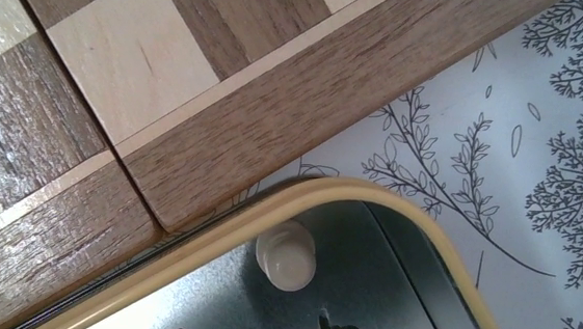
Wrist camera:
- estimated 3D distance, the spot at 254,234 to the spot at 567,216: 10.7 cm.
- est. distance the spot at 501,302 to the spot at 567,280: 2.1 cm.
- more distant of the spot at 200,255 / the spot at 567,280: The spot at 567,280.
